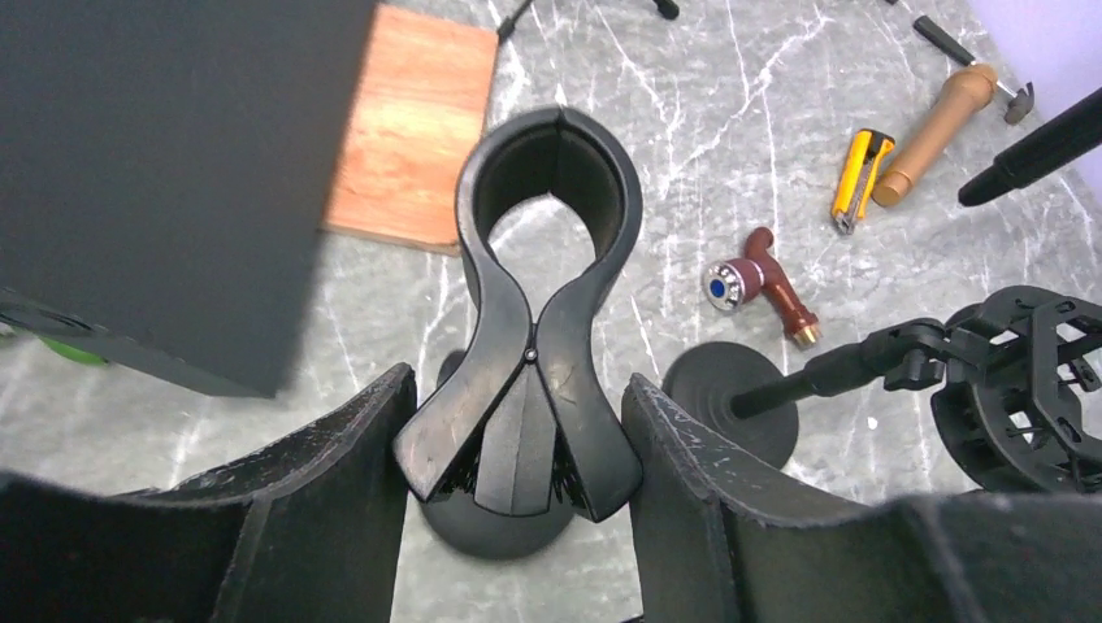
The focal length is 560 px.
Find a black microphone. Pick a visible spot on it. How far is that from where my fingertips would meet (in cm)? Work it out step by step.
Where the fingertips would meet: at (526, 381), depth ≈ 14.9 cm
Black microphone: at (1068, 135), depth ≈ 37.6 cm
Ahead = object depth − fingertip depth = 37.6 − 14.9 = 22.7 cm
Right of the fingertips ≈ 35.7 cm
Down from the fingertips ≈ -13.9 cm
Distance = √(ahead² + right² + down²) = √(22.7² + 35.7² + (-13.9)²) = 44.5 cm
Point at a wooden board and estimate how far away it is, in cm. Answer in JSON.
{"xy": [422, 97], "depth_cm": 45.6}
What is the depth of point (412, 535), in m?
0.35
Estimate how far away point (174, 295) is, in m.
0.26
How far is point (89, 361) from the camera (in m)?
0.34
